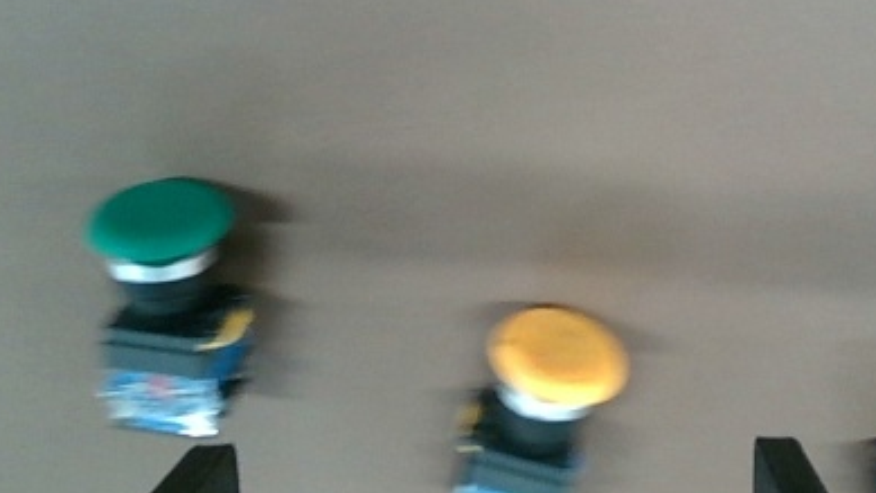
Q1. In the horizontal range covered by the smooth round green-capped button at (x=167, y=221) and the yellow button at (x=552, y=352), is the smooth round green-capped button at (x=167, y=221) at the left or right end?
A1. Left.

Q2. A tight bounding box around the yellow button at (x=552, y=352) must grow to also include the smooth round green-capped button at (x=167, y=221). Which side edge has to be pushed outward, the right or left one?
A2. Left.

